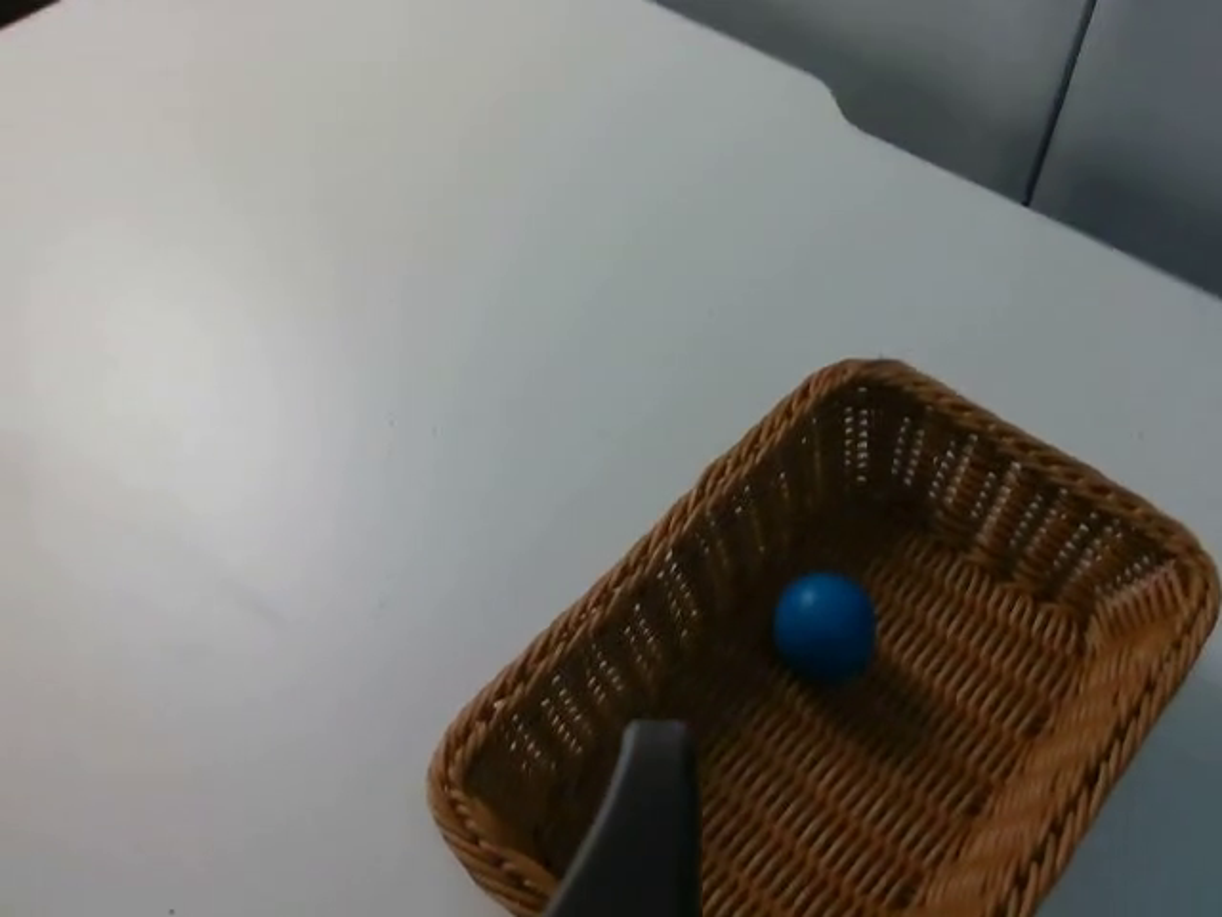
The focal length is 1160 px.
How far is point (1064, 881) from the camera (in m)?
0.47
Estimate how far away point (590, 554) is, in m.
0.56
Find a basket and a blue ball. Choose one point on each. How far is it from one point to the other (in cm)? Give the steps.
Basket: at (936, 784), depth ≈ 47.8 cm
Blue ball: at (825, 612), depth ≈ 47.8 cm
Offset in the image plane ≈ 8.3 cm
Depth offset = 47.8 - 47.8 = 0.0 cm
Total distance = √(offset in the image plane² + depth offset²) = √(8.3² + 0.0²) = 8.3 cm
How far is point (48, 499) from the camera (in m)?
0.59
